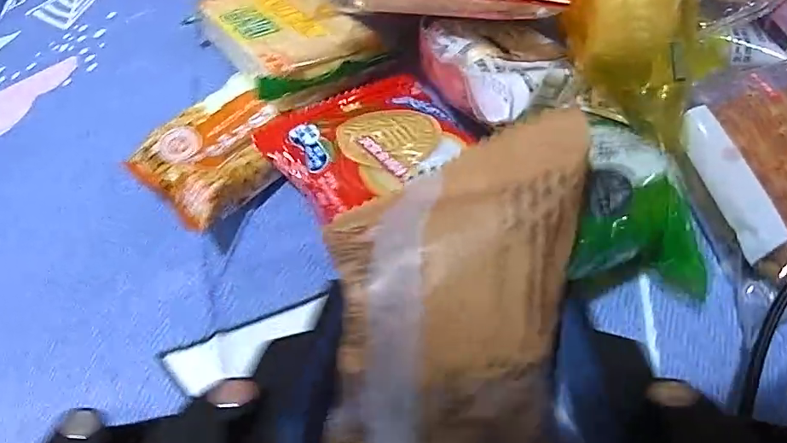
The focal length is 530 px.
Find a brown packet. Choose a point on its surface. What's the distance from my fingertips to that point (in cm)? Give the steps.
Where the fingertips would meet: at (450, 301), depth ≈ 13.1 cm
Brown packet: at (451, 271), depth ≈ 9.5 cm
Ahead = object depth - fingertip depth = 9.5 - 13.1 = -3.6 cm
Right of the fingertips ≈ 0.0 cm
Down from the fingertips ≈ -1.5 cm
Straight-line distance = √(ahead² + right² + down²) = √((-3.6)² + 0.0² + (-1.5)²) = 3.9 cm
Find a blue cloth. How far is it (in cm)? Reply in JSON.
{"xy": [30, 282], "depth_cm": 15.2}
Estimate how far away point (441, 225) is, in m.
0.10
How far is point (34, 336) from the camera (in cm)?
13.8
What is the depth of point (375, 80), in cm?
18.8
